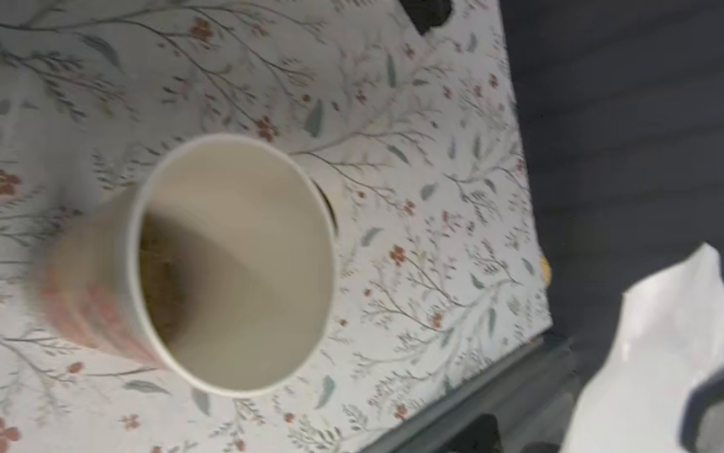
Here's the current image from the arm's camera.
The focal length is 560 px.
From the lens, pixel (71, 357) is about 12 inches away.
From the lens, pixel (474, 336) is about 23 inches away.
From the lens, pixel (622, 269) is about 27 inches away.
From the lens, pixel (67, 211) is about 12 inches away.
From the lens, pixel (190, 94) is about 15 inches away.
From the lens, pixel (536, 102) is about 29 inches away.
